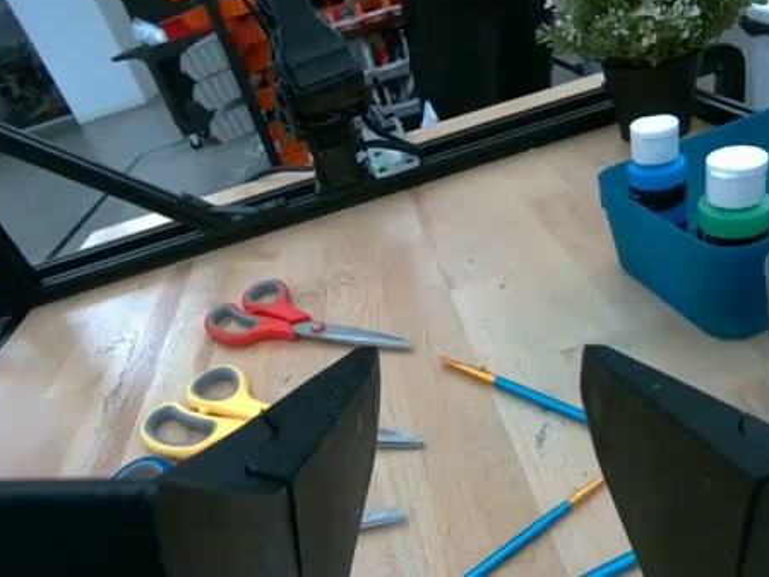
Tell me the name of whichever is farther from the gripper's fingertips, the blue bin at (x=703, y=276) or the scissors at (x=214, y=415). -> The scissors
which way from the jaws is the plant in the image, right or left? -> Right
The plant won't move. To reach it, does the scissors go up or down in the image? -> Up
